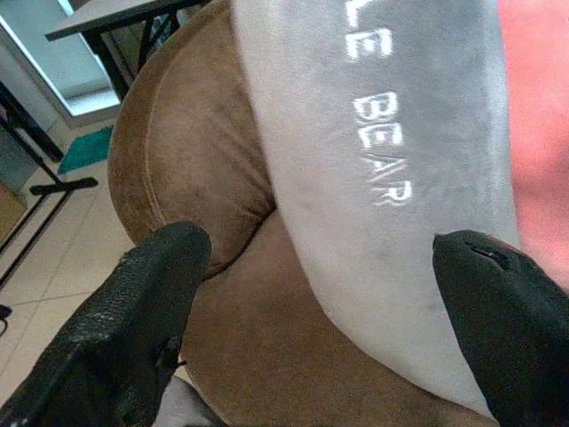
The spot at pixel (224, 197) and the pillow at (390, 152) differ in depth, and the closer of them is the pillow at (390, 152).
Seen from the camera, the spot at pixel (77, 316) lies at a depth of 0.063 m.
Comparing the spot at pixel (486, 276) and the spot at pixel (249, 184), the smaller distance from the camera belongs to the spot at pixel (486, 276).
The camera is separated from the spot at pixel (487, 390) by 0.078 m.
